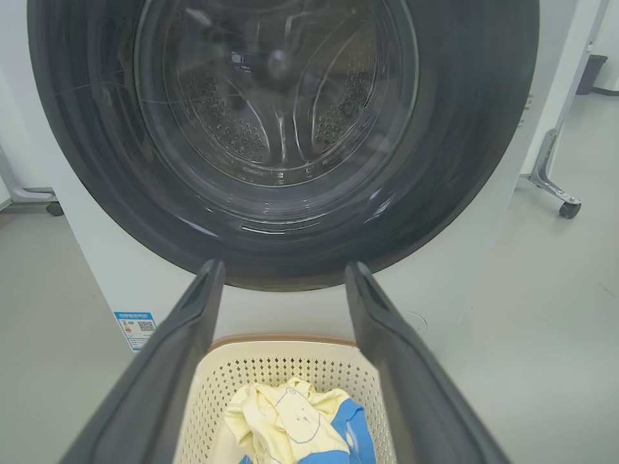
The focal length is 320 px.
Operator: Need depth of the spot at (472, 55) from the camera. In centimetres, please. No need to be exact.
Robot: That's 29 centimetres.
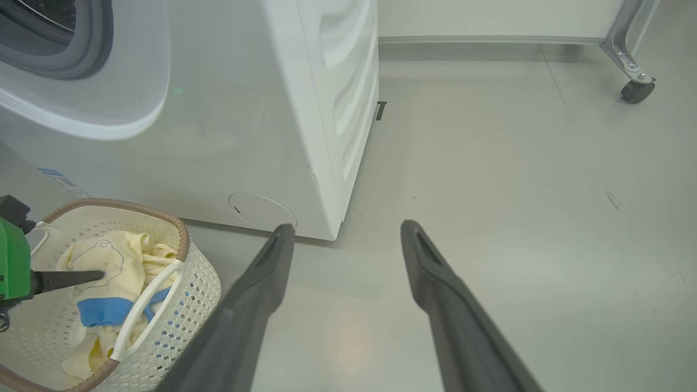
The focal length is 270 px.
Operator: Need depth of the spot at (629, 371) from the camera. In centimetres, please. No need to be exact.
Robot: That's 31 centimetres.
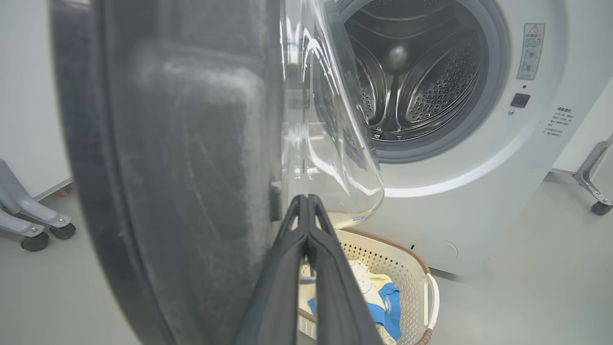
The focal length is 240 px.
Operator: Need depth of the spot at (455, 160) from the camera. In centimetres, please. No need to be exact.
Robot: That's 45 centimetres.
